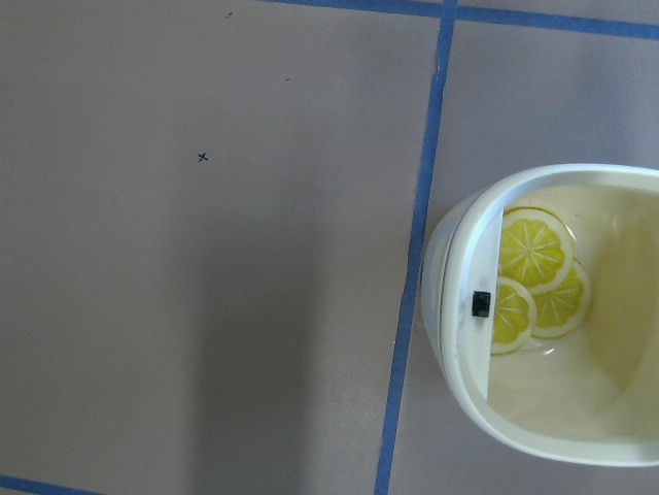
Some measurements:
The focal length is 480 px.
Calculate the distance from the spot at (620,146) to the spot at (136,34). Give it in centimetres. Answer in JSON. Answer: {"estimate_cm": 36.4}
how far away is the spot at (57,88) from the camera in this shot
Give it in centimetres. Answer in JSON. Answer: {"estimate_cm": 36.5}
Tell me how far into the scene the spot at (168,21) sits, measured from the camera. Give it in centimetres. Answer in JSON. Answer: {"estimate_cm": 35.7}
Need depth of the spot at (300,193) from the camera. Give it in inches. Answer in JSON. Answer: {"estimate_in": 13.9}
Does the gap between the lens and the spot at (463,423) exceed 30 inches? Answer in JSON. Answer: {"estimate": false}
